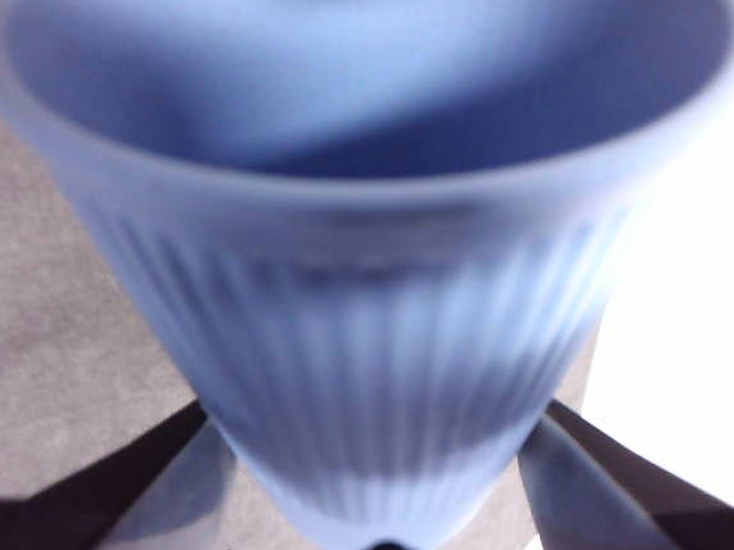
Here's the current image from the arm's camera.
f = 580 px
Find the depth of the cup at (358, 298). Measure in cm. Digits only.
5.6
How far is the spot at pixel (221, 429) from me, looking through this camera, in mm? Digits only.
97
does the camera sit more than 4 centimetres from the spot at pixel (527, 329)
yes
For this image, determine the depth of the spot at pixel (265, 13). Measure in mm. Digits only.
105
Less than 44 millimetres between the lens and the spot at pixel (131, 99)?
no
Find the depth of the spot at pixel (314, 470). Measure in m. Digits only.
0.088
